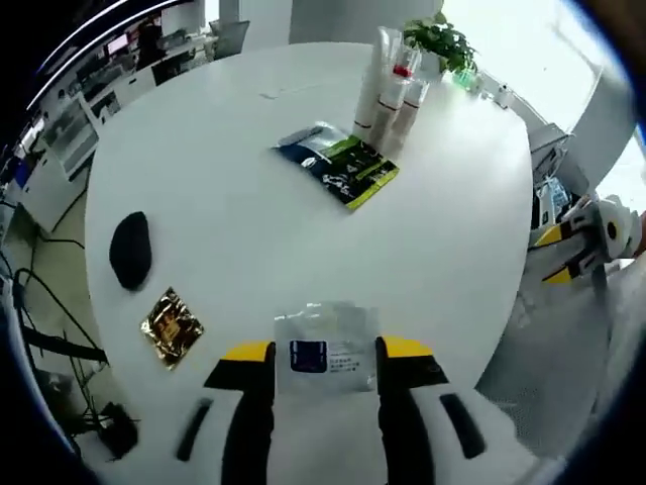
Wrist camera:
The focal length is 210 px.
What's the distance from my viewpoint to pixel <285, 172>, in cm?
Approximately 26.0 centimeters.

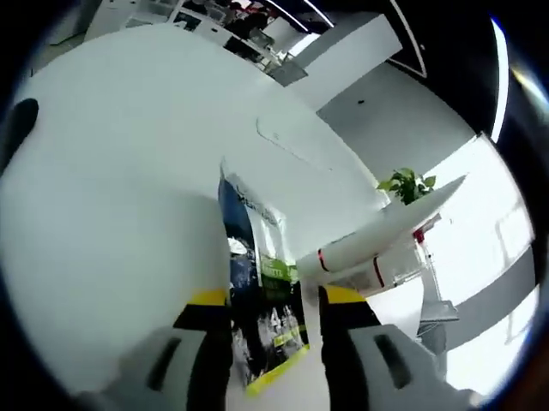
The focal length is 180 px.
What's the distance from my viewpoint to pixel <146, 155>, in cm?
Approximately 12.6 centimeters.

